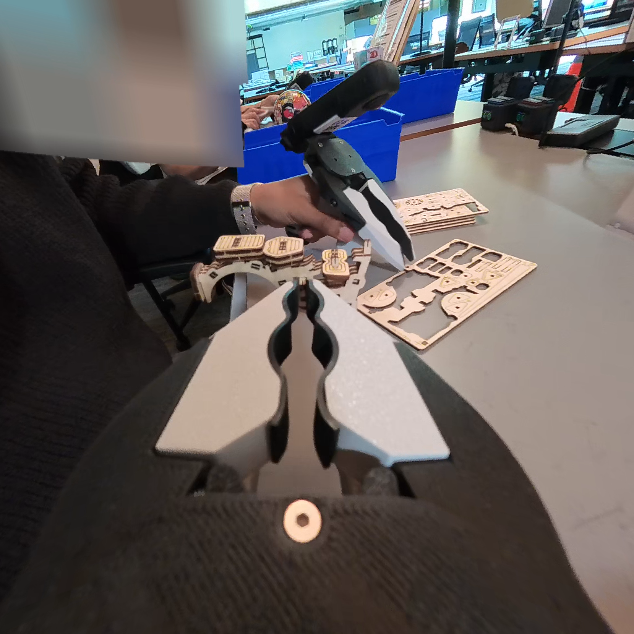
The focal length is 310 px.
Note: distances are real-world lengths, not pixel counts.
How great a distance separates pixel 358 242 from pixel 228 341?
0.270m

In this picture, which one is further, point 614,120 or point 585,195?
point 614,120

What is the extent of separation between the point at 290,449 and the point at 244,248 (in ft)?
0.447

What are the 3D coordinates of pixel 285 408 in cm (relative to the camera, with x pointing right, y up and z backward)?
(-0.8, -2.2, -7.5)

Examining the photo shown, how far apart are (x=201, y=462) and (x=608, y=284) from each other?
1.156ft

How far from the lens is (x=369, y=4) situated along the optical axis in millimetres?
4774

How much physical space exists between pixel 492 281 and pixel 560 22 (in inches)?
151.85

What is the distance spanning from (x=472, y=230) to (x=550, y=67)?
2320 millimetres

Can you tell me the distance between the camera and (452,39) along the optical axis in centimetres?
134.7

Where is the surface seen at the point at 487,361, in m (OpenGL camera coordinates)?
(0.125, -0.033, -0.235)

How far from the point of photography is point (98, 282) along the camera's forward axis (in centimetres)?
26.1

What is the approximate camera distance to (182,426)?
0.069 meters

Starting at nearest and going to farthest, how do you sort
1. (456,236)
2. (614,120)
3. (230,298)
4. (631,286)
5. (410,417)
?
(410,417)
(631,286)
(456,236)
(614,120)
(230,298)

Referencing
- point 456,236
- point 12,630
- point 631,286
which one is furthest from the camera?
point 456,236

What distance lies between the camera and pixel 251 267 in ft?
0.479

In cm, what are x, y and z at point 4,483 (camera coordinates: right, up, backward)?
(-16.8, -8.9, -16.0)

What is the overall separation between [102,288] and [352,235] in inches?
9.70

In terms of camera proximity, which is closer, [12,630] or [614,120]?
[12,630]

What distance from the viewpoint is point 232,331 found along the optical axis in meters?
0.097

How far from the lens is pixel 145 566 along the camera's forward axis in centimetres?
4.5

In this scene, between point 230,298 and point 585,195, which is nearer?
point 585,195

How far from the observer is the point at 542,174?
47.8 centimetres

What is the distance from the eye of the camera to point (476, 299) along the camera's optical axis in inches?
11.22
